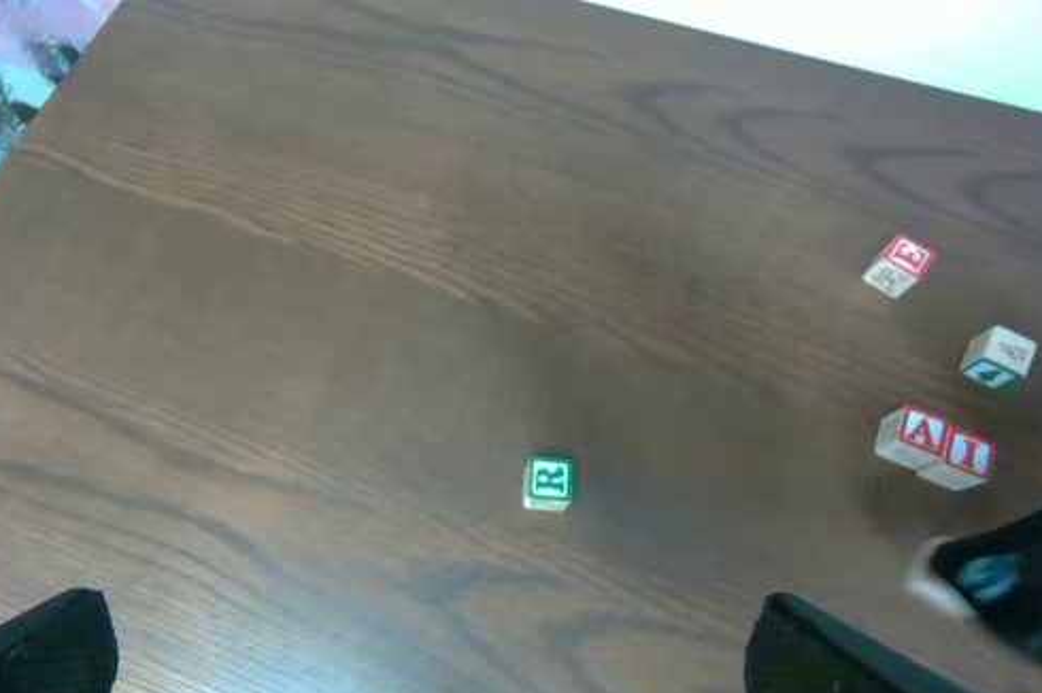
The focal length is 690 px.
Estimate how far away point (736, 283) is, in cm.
54.7
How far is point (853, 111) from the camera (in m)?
0.60
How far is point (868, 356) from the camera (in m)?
0.52
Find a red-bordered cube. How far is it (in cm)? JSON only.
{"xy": [913, 432], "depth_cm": 46.6}
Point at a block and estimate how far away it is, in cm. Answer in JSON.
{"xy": [898, 268], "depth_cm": 51.7}
